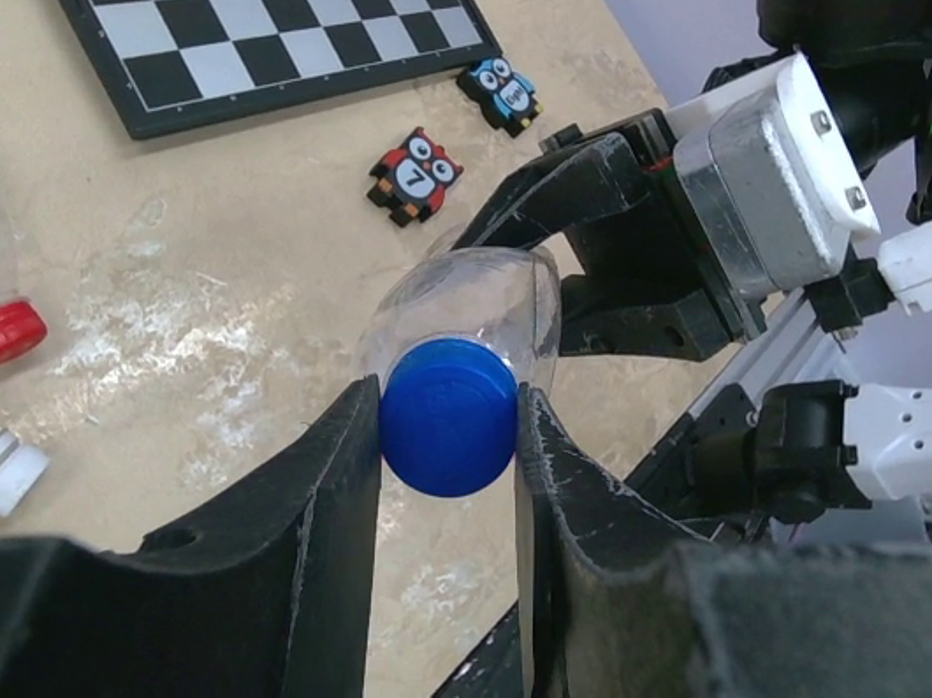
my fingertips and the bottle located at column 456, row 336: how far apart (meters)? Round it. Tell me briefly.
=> roughly 0.02 m
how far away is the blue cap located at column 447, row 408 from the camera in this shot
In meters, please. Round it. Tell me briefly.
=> Around 0.15 m.
